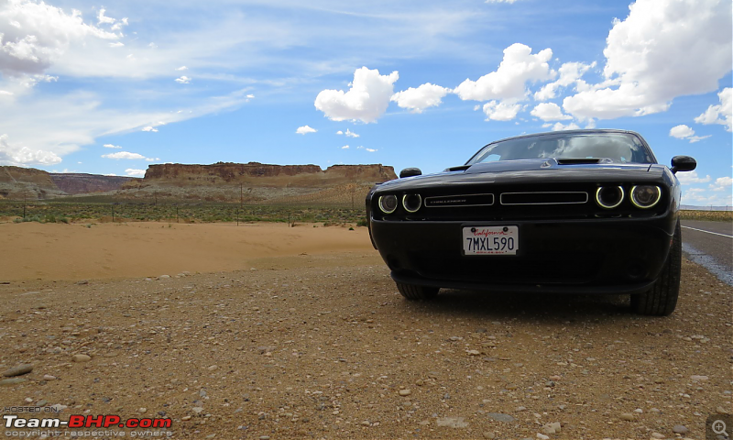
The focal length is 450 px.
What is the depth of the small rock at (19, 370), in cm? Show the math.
Endpoints: (2, 375), (33, 366)
True size ≈ 16.2 cm
Size in the image = √((33 - 2)² + (375 - 366)²) = 32 px
Distance = focal length × true size / size in the image = 450 × 16.2 / 32 = 227.8 cm
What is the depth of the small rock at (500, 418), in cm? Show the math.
Endpoints: (487, 415), (514, 419)
True size ≈ 10.6 cm
Size in the image = √((514 - 487)² + (419 - 415)²) = 27 px
Distance = focal length × true size / size in the image = 450 × 10.6 / 27 = 176.7 cm
